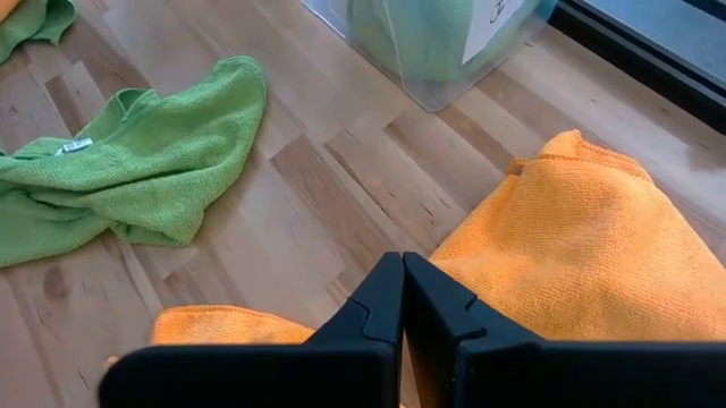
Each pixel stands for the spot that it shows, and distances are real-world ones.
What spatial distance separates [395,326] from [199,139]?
0.295m

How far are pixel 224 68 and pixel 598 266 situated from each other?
0.341 m

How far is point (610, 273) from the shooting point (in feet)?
0.630

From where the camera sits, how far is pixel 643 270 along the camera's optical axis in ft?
0.634

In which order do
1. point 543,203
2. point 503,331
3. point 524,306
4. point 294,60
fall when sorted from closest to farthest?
point 503,331, point 524,306, point 543,203, point 294,60

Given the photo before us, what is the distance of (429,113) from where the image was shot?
0.317m

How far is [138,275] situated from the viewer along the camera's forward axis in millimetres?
292

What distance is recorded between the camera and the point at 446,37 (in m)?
0.238

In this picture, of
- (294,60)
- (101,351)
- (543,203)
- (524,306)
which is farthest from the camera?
(294,60)

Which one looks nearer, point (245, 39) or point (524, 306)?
point (524, 306)

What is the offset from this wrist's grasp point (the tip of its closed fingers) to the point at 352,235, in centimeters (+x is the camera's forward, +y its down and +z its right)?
(17.5, 0.4, -2.5)

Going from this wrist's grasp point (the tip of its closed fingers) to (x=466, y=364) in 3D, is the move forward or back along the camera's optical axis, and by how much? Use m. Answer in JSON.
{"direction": "back", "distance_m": 0.054}

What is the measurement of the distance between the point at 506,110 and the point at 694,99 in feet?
0.449

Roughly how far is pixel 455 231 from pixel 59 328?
31.1 cm

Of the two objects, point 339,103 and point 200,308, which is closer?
point 200,308

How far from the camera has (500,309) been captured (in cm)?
20.2

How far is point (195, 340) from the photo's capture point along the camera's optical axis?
254 mm

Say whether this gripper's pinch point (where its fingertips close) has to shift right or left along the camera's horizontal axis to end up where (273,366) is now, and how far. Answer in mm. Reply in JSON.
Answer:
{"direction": "left", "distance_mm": 20}

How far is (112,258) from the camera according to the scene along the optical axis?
300mm

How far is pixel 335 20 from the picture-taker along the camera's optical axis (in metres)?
0.366

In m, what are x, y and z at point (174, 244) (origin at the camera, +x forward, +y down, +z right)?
(0.295, 0.031, -0.158)

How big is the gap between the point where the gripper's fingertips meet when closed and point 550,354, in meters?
0.074

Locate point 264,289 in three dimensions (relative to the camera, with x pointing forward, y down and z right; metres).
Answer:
(0.276, 0.063, -0.080)

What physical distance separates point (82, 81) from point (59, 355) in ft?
0.896

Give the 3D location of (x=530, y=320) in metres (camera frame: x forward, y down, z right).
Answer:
(0.197, 0.061, 0.085)

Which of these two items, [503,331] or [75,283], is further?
[75,283]
